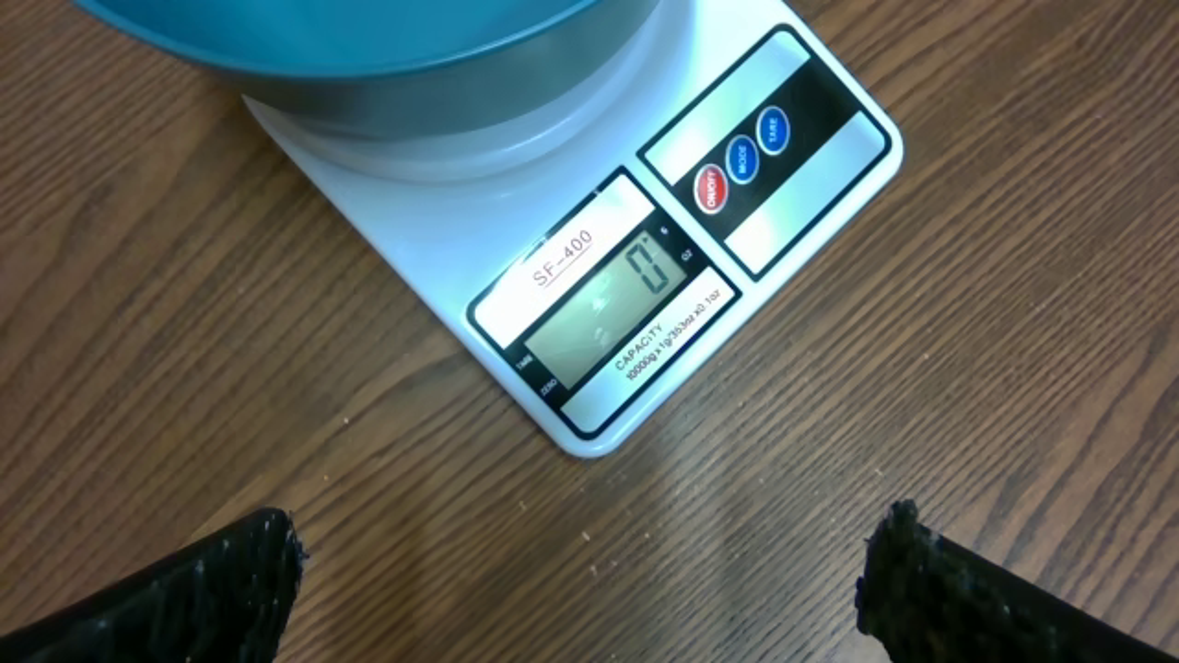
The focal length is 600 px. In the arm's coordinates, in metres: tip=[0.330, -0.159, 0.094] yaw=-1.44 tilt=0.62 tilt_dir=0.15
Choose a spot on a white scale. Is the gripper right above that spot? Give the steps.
White scale: at (595, 229)
Spot straight below the gripper: (592, 487)
Error right in the picture ≈ 0.000 m
Error up in the picture ≈ 0.080 m
Picture right, in the arm's axes = (cos(yaw), sin(yaw)) = (cos(-1.44), sin(-1.44)) = (0.130, -0.991)
Picture up, in the arm's axes = (-sin(yaw), cos(yaw)) = (0.991, 0.130)
Move = error right × picture right + error up × picture up = 0.000 × (0.130, -0.991) + 0.080 × (0.991, 0.130) = (0.079, 0.010) m
Target = tip + move = (0.330, -0.159) + (0.079, 0.010) = (0.409, -0.149) m
Distance to move = √(0.079² + 0.010²) = 0.080 m
Lined up (within 0.02 m)? 0.080 ≥ 0.02, so no
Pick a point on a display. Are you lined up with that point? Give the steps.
Display: at (636, 279)
Spot straight below the gripper: (592, 487)
Error right in the picture ≈ 0.014 m
Error up in the picture ≈ 0.065 m
Picture right, in the arm's axes = (cos(yaw), sin(yaw)) = (cos(-1.44), sin(-1.44)) = (0.130, -0.991)
Picture up, in the arm's axes = (-sin(yaw), cos(yaw)) = (0.991, 0.130)
Move = error right × picture right + error up × picture up = 0.014 × (0.130, -0.991) + 0.065 × (0.991, 0.130) = (0.066, -0.005) m
Target = tip + move = (0.330, -0.159) + (0.066, -0.005) = (0.396, -0.164) m
Distance to move = √(0.066² + (-0.005)²) = 0.066 m
Lined up (within 0.02 m)? 0.066 ≥ 0.02, so no
